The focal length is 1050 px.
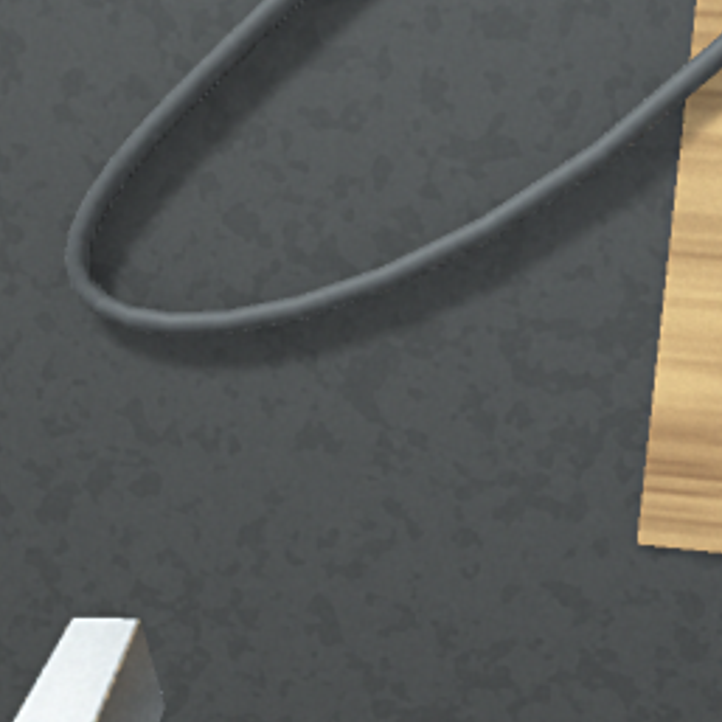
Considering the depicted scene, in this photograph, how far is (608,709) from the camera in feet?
0.755

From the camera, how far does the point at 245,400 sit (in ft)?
0.778

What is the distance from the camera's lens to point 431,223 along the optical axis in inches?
8.65

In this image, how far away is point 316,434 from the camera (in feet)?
0.770

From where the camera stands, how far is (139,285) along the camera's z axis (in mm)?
238
